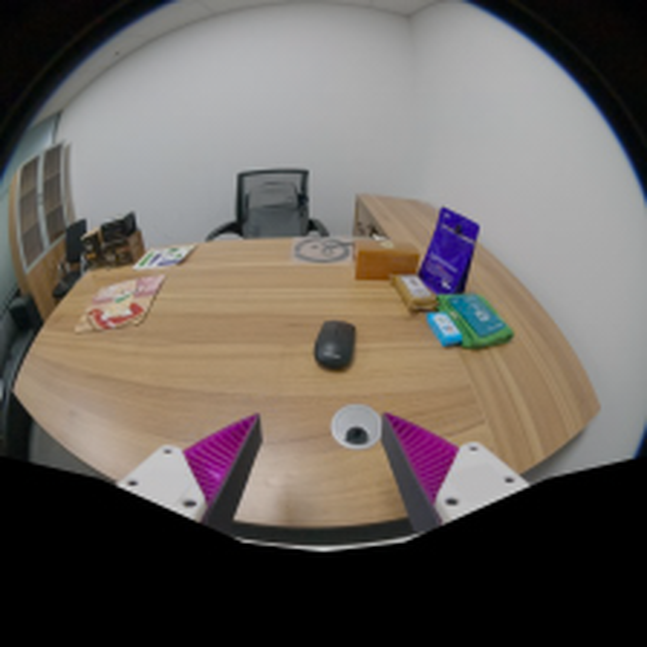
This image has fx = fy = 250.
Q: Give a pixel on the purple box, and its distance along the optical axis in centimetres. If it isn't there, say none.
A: 452,252, 51 cm
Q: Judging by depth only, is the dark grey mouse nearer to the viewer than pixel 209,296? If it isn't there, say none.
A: Yes.
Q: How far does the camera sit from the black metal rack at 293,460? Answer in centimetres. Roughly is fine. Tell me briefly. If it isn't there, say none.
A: none
